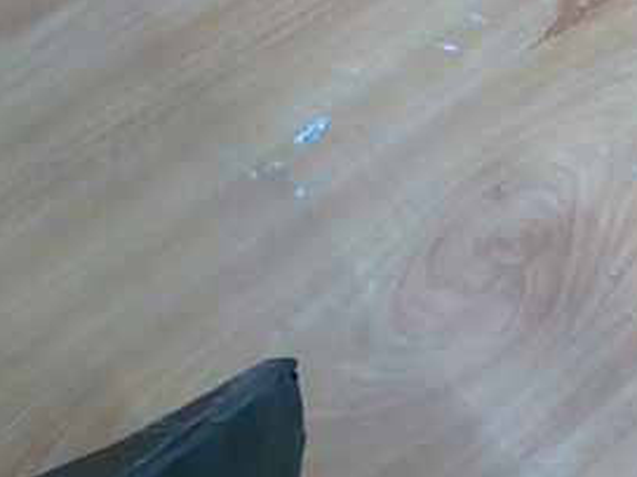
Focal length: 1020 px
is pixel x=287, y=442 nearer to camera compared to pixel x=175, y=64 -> yes
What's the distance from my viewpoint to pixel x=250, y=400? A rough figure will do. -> Depth: 131 millimeters.
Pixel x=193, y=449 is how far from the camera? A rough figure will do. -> It's about 114 millimeters away.
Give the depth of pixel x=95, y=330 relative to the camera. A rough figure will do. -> Close to 209 millimeters.
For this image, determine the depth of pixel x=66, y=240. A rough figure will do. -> The depth is 212 millimeters.
